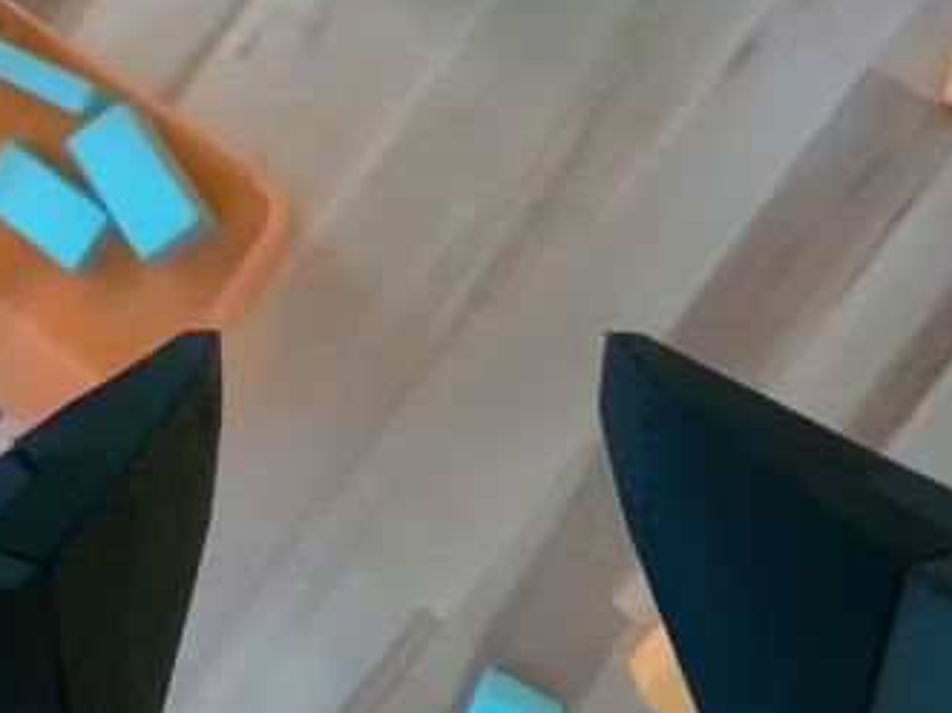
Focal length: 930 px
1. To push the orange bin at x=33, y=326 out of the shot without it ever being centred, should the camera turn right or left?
right
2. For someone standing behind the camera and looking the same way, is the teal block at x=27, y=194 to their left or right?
left
